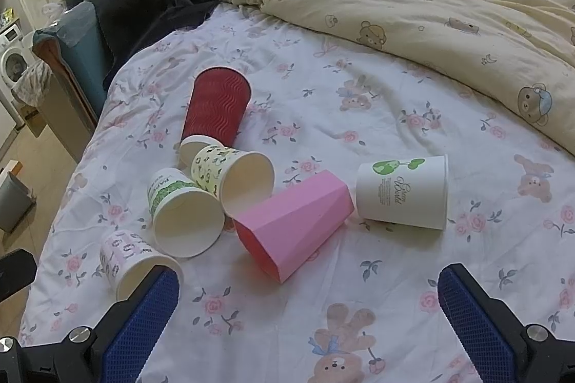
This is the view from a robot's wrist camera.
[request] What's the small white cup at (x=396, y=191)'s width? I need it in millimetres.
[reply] 56 millimetres.
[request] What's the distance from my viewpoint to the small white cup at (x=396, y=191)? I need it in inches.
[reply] 10.3 inches.
